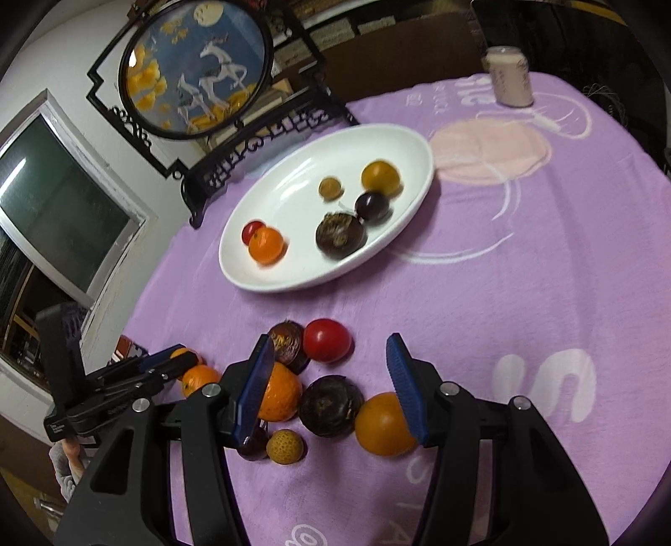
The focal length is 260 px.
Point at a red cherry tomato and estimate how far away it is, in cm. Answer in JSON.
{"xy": [327, 340], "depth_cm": 16.0}
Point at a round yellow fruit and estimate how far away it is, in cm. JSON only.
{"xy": [285, 446], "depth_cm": 13.4}
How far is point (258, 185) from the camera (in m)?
0.346
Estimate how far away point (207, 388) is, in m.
0.073
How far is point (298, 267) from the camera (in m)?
0.239
